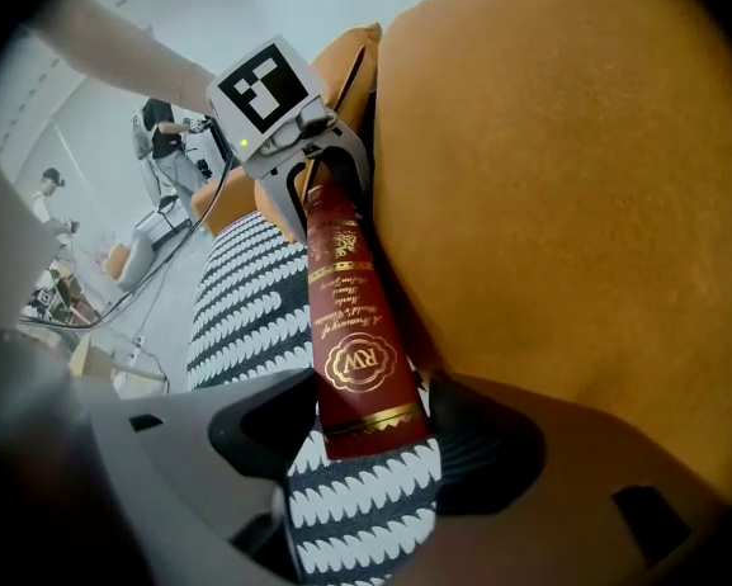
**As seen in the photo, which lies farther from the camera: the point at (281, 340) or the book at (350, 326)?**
The point at (281, 340)

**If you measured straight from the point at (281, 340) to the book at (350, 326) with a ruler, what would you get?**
Roughly 26 centimetres

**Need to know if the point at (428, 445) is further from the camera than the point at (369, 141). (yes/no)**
No

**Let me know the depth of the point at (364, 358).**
Roughly 9 centimetres

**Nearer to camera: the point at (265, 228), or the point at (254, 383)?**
The point at (254, 383)

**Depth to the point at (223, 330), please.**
Roughly 34 centimetres

